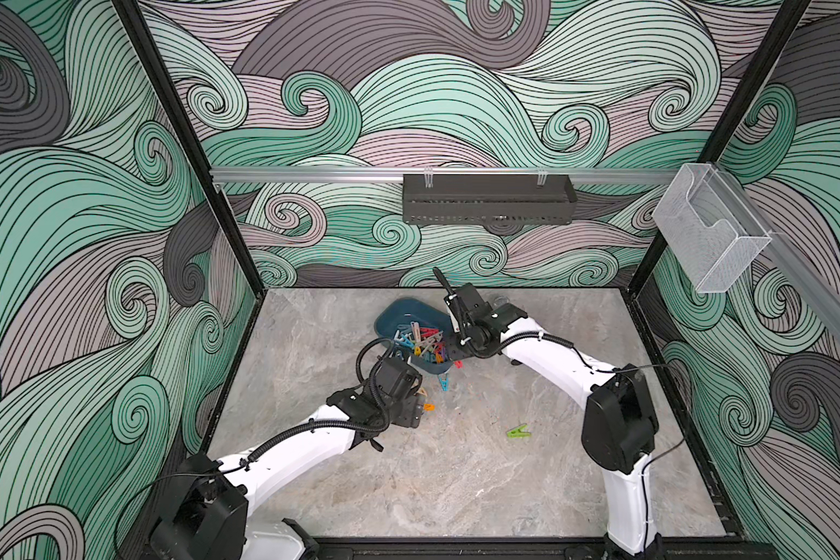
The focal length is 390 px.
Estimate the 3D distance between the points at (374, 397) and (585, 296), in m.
0.841
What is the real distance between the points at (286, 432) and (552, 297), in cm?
93.7
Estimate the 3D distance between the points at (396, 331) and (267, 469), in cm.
66.9
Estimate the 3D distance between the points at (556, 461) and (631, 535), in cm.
27.7
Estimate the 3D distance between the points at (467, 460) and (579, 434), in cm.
27.3
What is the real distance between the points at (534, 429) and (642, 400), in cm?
43.3
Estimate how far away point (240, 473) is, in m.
0.446
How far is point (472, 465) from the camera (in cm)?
88.2
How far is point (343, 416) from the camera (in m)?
0.574
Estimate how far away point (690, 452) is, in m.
0.907
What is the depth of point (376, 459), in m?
0.893
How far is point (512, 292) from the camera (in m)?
1.220
